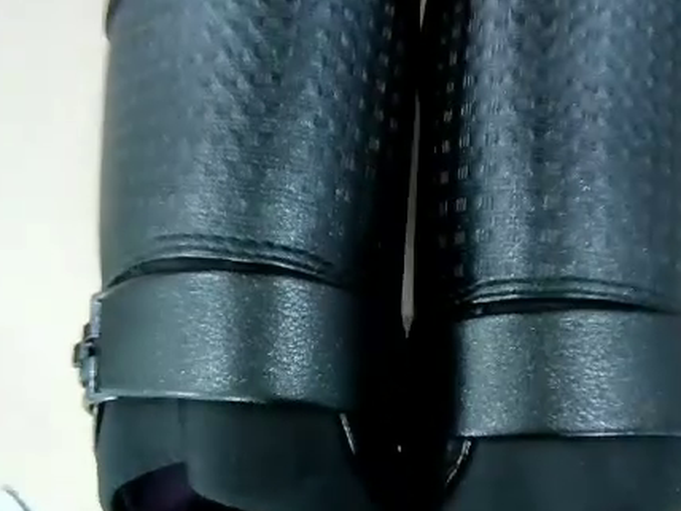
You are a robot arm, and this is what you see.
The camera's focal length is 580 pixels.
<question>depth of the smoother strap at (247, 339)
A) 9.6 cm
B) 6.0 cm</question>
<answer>A</answer>
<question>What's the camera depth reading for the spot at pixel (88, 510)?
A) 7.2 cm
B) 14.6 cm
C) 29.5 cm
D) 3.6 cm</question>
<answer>C</answer>
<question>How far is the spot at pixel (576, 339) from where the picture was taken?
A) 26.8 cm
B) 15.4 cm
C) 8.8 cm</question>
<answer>C</answer>
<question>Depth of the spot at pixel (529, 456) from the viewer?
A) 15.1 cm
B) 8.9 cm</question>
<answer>B</answer>
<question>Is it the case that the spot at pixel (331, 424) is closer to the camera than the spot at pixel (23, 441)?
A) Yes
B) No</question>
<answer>A</answer>
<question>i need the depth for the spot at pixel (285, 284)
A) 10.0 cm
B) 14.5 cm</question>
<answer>A</answer>
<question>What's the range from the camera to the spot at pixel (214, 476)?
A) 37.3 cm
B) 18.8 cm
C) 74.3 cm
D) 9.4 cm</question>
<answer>D</answer>
